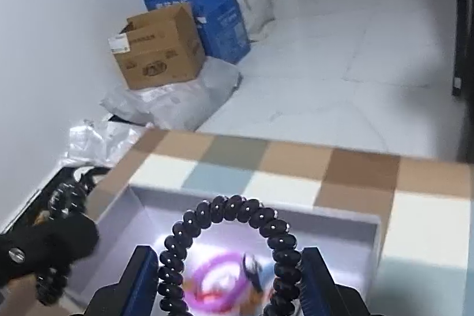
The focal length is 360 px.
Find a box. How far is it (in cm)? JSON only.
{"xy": [156, 50], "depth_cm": 108.4}
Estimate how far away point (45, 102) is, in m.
1.001
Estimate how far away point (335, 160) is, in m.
0.304
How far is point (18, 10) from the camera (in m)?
0.848
